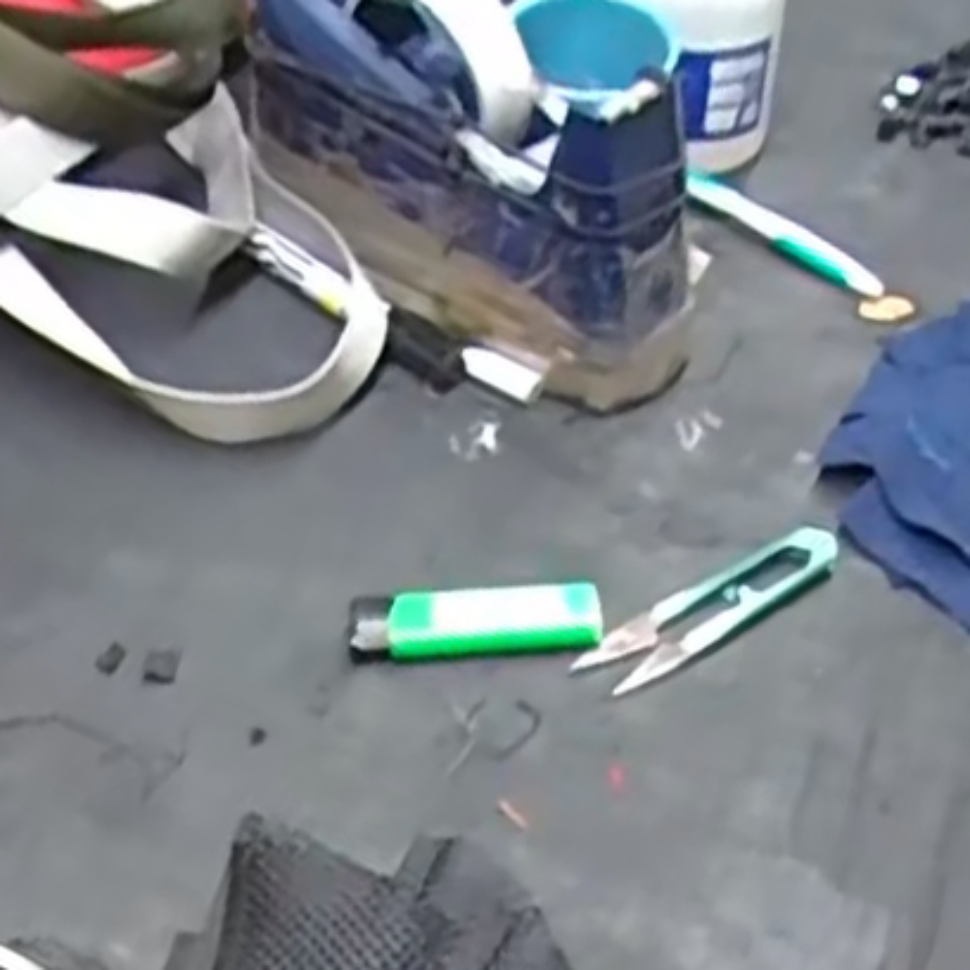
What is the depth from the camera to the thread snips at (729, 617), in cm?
51.8
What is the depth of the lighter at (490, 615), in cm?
50.4
